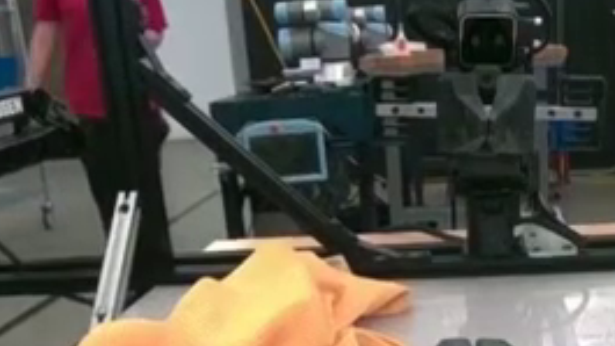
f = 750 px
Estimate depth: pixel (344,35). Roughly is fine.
~108 in
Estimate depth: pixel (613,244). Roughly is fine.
~30 in
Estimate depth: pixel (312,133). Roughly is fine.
~105 in
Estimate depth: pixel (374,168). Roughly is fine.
~117 in
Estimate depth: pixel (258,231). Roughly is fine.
~116 in
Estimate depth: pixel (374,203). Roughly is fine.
~118 in
